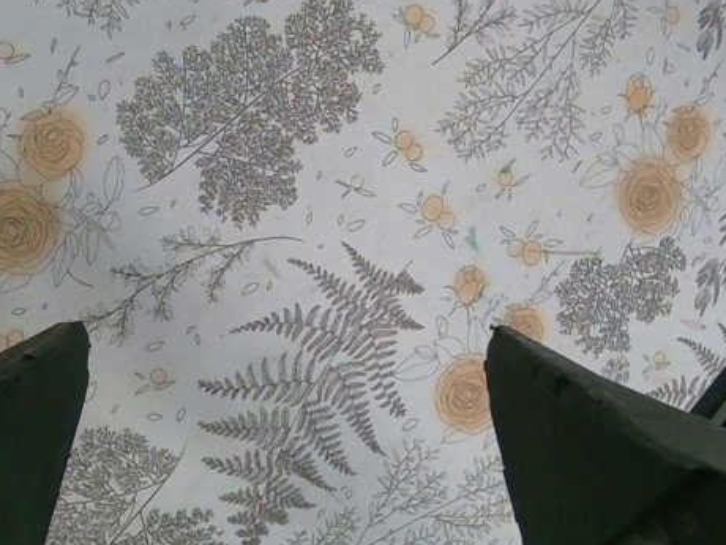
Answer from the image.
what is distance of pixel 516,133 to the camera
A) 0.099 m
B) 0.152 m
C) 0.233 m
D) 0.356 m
D) 0.356 m

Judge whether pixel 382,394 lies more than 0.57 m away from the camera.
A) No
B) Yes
A) No

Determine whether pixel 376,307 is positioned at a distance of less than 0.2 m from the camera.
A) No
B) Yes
A) No

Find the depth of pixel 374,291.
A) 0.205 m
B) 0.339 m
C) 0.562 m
B) 0.339 m

